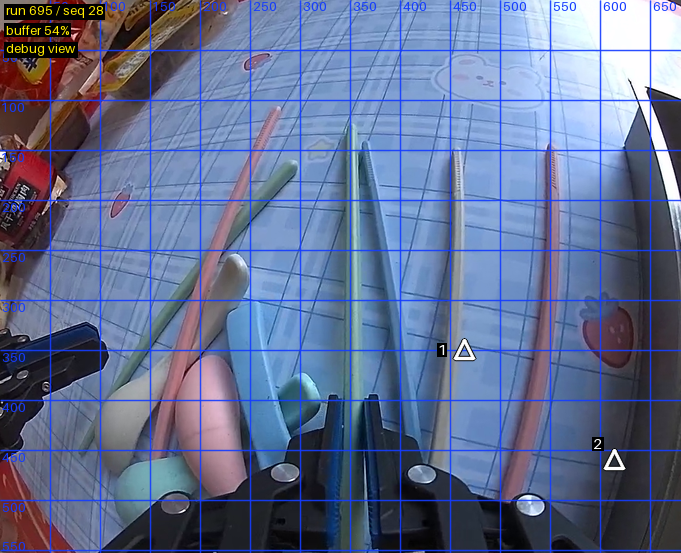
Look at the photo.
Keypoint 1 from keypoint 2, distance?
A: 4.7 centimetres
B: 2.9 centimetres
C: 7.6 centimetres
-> C: 7.6 centimetres
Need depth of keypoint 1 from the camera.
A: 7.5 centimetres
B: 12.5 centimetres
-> B: 12.5 centimetres
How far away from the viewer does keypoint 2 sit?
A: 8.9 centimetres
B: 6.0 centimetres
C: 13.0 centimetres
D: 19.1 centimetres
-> A: 8.9 centimetres
